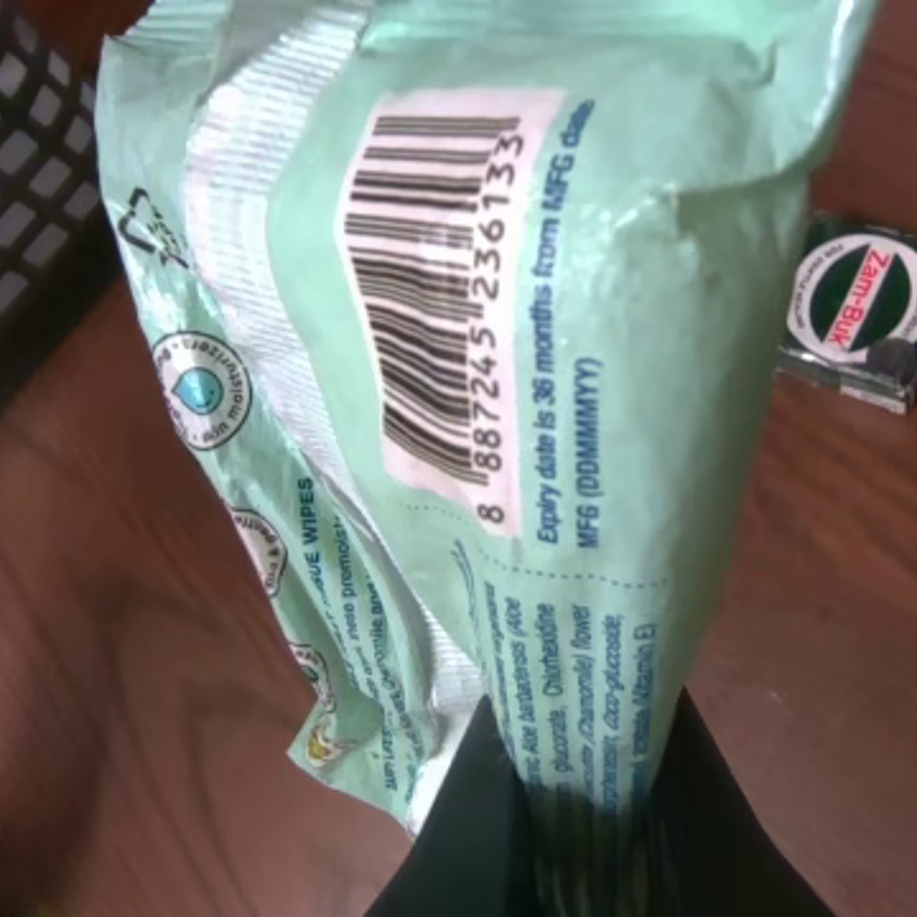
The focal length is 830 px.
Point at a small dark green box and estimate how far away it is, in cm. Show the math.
Pixel: (877, 278)
Opposite edges: (838, 389), (895, 231)
Span in pixels = √((895 - 838)² + (389 - 231)²) = 168 px
Physical span ≈ 6.5 cm
Depth = focal length × physical span / span in pixels = 830 × 6.5 / 168 = 32.1 cm
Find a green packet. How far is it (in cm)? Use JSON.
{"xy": [587, 156], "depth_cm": 5.5}
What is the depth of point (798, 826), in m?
0.287
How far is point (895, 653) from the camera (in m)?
0.294
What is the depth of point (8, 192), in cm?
44.7
